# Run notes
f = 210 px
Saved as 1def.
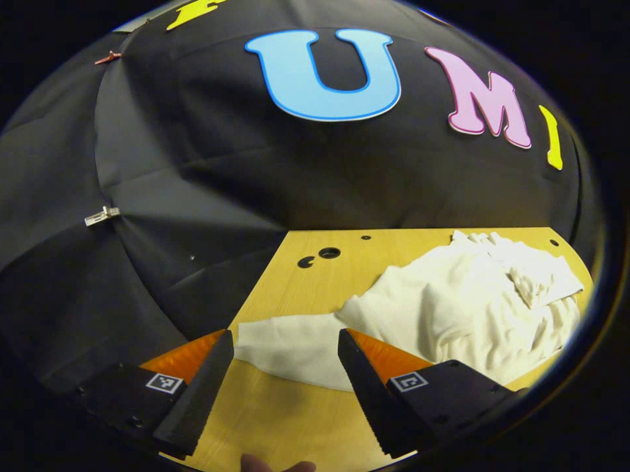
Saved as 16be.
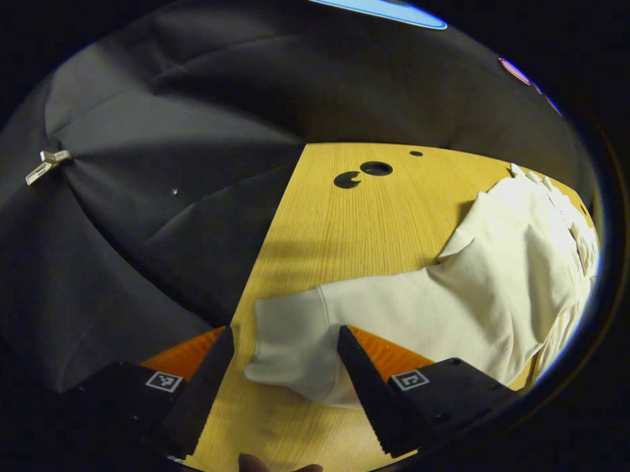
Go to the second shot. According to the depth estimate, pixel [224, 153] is 37 cm from the camera.
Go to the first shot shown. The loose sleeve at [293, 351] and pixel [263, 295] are 16 cm apart.
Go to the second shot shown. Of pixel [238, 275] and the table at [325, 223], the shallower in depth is the table at [325, 223].
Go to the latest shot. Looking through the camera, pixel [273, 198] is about 46 cm away.
